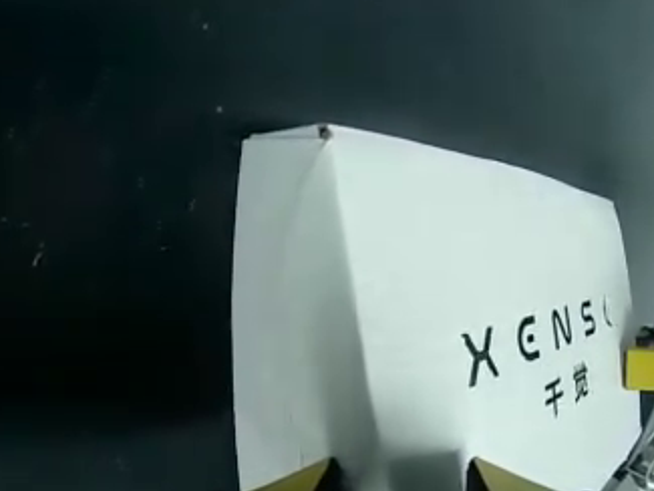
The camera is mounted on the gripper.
The surface at (530, 439) and the white panel at (429, 304) are 66 mm apart.
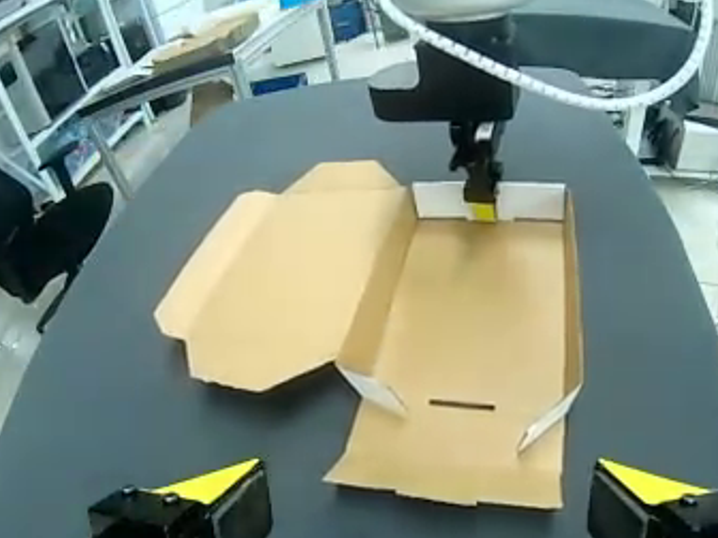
The surface at (54, 182) and the box at (451, 331) are 2982 mm apart.
